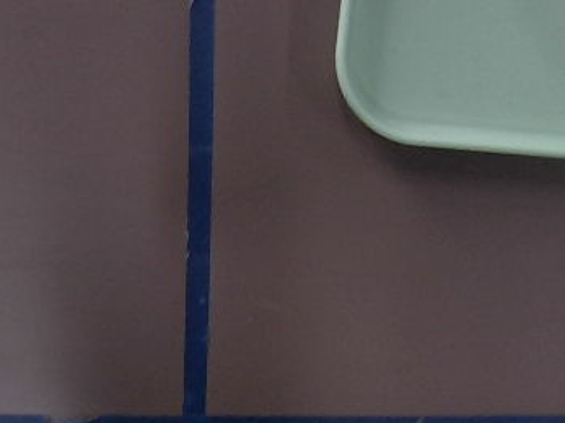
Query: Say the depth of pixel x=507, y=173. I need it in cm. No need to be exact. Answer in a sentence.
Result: The range from the camera to pixel x=507, y=173 is 33 centimeters.
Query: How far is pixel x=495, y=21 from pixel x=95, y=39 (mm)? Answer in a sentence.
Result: Measured in 3D, the distance from pixel x=495, y=21 to pixel x=95, y=39 is 158 millimeters.
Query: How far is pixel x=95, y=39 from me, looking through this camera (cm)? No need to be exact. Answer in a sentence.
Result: In camera coordinates, pixel x=95, y=39 has a depth of 29 centimeters.
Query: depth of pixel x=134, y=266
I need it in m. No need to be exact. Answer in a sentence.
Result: From the viewpoint of this photo, pixel x=134, y=266 is 0.31 meters away.
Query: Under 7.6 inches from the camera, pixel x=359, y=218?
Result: no
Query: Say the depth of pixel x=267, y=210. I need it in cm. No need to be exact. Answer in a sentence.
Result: Pixel x=267, y=210 appears at a camera distance of 31 centimeters.
